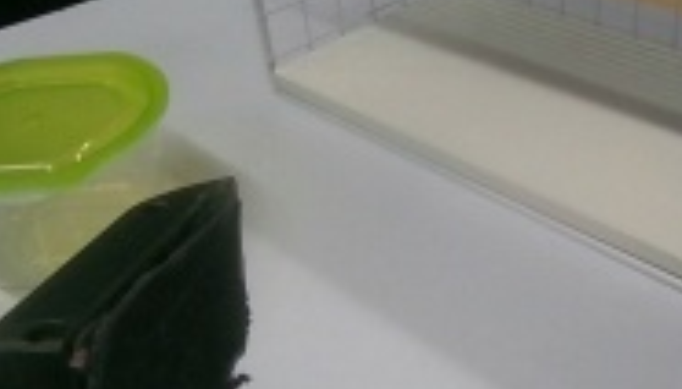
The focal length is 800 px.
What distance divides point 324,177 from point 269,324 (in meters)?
0.096

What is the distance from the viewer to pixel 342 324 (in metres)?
0.302

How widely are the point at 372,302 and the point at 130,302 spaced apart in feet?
0.791

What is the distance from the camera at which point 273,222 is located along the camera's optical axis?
36.0 cm

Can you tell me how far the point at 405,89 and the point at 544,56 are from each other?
0.081m

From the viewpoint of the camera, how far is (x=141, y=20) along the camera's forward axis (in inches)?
21.83

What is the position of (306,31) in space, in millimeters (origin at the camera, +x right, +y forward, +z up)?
(-20, 513, 103)

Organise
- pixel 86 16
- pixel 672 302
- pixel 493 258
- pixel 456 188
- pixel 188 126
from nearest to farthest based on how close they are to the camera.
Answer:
pixel 672 302, pixel 493 258, pixel 456 188, pixel 188 126, pixel 86 16

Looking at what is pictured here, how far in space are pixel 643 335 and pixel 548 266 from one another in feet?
0.165

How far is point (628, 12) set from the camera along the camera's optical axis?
1.499ft

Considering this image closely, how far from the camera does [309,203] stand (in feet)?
1.207

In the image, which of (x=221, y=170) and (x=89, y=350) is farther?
(x=221, y=170)

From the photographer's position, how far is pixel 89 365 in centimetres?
6.6

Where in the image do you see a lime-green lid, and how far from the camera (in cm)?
(23,126), 33.0 cm

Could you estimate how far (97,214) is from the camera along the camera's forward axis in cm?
32.5

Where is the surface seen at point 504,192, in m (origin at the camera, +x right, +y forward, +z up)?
(0.072, 0.346, 0.001)

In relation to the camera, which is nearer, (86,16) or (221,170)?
(221,170)

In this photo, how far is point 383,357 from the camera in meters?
0.285
